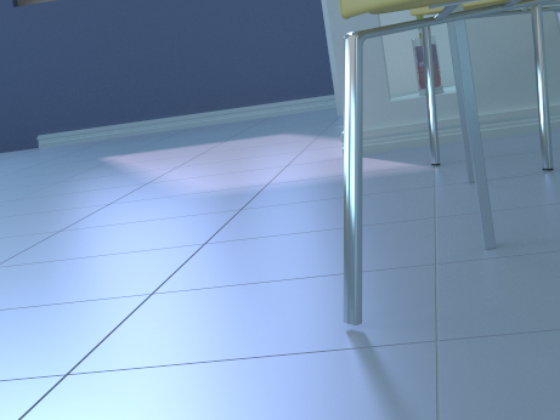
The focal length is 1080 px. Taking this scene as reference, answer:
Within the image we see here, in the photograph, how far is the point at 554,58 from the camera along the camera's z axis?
2797 millimetres

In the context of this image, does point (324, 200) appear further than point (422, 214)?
Yes

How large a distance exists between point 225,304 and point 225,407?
402mm

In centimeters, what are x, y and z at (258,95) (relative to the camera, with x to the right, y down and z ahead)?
(-10, -55, 514)

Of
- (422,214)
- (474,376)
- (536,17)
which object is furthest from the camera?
(536,17)

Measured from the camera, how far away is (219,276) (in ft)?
5.09

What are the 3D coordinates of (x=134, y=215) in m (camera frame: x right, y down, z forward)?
(-0.32, 0.01, 2.32)

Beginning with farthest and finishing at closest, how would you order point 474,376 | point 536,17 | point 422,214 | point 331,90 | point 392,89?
point 331,90
point 392,89
point 536,17
point 422,214
point 474,376

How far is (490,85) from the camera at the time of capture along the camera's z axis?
2831 mm

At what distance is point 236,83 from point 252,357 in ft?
13.4

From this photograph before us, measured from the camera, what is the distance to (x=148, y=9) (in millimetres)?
5143

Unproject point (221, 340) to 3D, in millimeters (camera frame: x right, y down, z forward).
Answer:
(-65, 143, 1201)

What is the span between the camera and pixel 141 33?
17.0 ft

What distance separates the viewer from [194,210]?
89.1 inches

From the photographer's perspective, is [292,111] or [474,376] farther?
[292,111]

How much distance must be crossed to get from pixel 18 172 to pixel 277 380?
121 inches

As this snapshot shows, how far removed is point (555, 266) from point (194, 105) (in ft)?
13.0

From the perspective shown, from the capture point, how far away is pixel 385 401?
933 millimetres

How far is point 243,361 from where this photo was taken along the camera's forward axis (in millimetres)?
1110

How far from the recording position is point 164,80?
5.19 metres

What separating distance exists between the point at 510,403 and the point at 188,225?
125 centimetres

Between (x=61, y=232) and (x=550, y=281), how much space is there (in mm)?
1228
